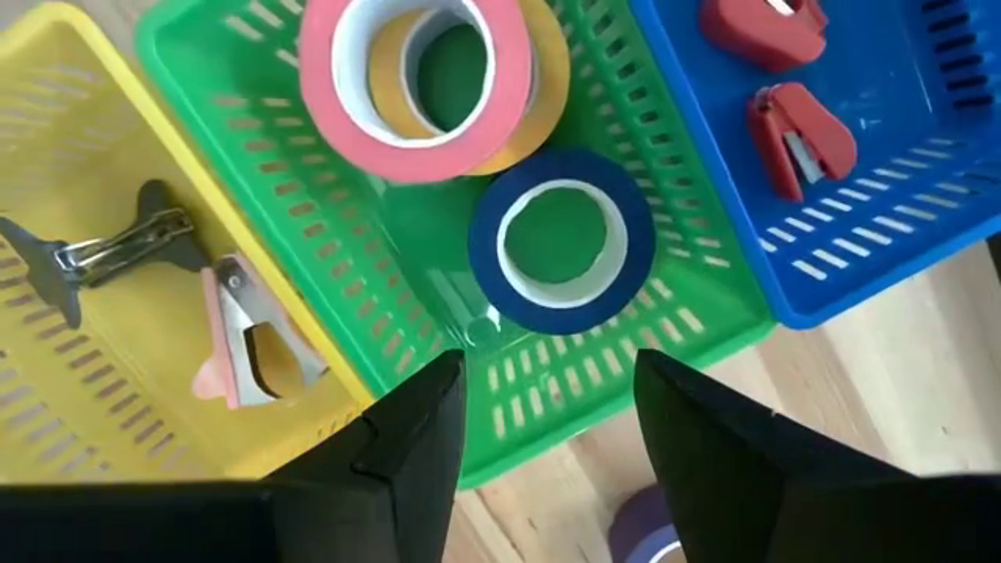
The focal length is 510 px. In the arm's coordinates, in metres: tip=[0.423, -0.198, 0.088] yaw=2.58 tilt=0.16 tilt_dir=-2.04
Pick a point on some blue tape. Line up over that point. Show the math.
Blue tape: pixel (551, 243)
Going straight down, the gripper lands at: (543, 302)
Error right in the picture ≈ 0.004 m
Error up in the picture ≈ 0.018 m
Picture right, in the arm's axes = (cos(yaw), sin(yaw)) = (cos(2.58), sin(2.58)) = (-0.846, 0.533)
Picture up, in the arm's axes = (-sin(yaw), cos(yaw)) = (-0.533, -0.846)
Move = error right × picture right + error up × picture up = 0.004 × (-0.846, 0.533) + 0.018 × (-0.533, -0.846) = (-0.013, -0.013) m
Goal = tip + move = (0.423, -0.198) + (-0.013, -0.013) = (0.410, -0.211) m
Distance to move = √((-0.013)² + (-0.013)²) = 0.018 m
Already lined up (within 0.02 m)? 0.018 < 0.02, so yes
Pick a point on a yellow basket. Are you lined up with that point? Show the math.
Yellow basket: pixel (64, 186)
Going straight down, the gripper lands at: (543, 302)
Error right in the picture ≈ -0.172 m
Error up in the picture ≈ 0.039 m
Picture right, in the arm's axes = (cos(yaw), sin(yaw)) = (cos(2.58), sin(2.58)) = (-0.846, 0.533)
Picture up, in the arm's axes = (-sin(yaw), cos(yaw)) = (-0.533, -0.846)
Move = error right × picture right + error up × picture up = -0.172 × (-0.846, 0.533) + 0.039 × (-0.533, -0.846) = (0.125, -0.125) m
Goal = tip + move = (0.423, -0.198) + (0.125, -0.125) = (0.548, -0.323) m
Distance to move = √(0.125² + (-0.125)²) = 0.177 m
Lined up (within 0.02 m)? 0.177 ≥ 0.02, so no
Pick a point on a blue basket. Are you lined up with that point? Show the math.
Blue basket: pixel (876, 204)
Going straight down, the gripper lands at: (543, 302)
Error right in the picture ≈ 0.108 m
Error up in the picture ≈ 0.034 m
Picture right, in the arm's axes = (cos(yaw), sin(yaw)) = (cos(2.58), sin(2.58)) = (-0.846, 0.533)
Picture up, in the arm's axes = (-sin(yaw), cos(yaw)) = (-0.533, -0.846)
Move = error right × picture right + error up × picture up = 0.108 × (-0.846, 0.533) + 0.034 × (-0.533, -0.846) = (-0.109, 0.029) m
Goal = tip + move = (0.423, -0.198) + (-0.109, 0.029) = (0.314, -0.169) m
Distance to move = √((-0.109)² + 0.029²) = 0.113 m
Lined up (within 0.02 m)? 0.113 ≥ 0.02, so no
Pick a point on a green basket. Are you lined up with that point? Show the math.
Green basket: pixel (282, 235)
Going straight down, the gripper lands at: (543, 302)
Error right in the picture ≈ -0.072 m
Error up in the picture ≈ 0.026 m
Picture right, in the arm's axes = (cos(yaw), sin(yaw)) = (cos(2.58), sin(2.58)) = (-0.846, 0.533)
Picture up, in the arm's axes = (-sin(yaw), cos(yaw)) = (-0.533, -0.846)
Move = error right × picture right + error up × picture up = -0.072 × (-0.846, 0.533) + 0.026 × (-0.533, -0.846) = (0.047, -0.060) m
Goal = tip + move = (0.423, -0.198) + (0.047, -0.060) = (0.470, -0.258) m
Distance to move = √(0.047² + (-0.060)²) = 0.076 m
Lined up (within 0.02 m)? 0.076 ≥ 0.02, so no
